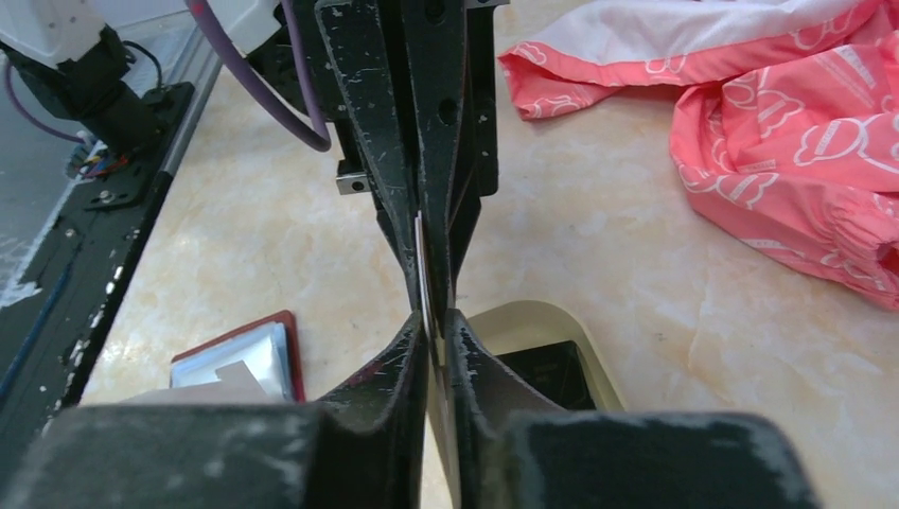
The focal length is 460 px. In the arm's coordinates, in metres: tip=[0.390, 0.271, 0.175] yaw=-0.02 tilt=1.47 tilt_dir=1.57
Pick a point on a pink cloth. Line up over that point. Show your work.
Pink cloth: pixel (785, 64)
Spot straight below the gripper: (491, 435)
Error right in the image ≈ 0.204 m
Error up in the image ≈ 0.194 m
Image right, in the arm's axes = (cos(yaw), sin(yaw)) = (cos(-0.02), sin(-0.02)) = (1.000, -0.020)
Image up, in the arm's axes = (-sin(yaw), cos(yaw)) = (0.020, 1.000)
Move = error right × image right + error up × image up = 0.204 × (1.000, -0.020) + 0.194 × (0.020, 1.000) = (0.208, 0.190) m
New position = tip + move = (0.390, 0.271) + (0.208, 0.190) = (0.598, 0.461) m
Distance to move = √(0.208² + 0.190²) = 0.282 m
Lined up to begin with (within 0.02 m)? 0.282 ≥ 0.02, so no
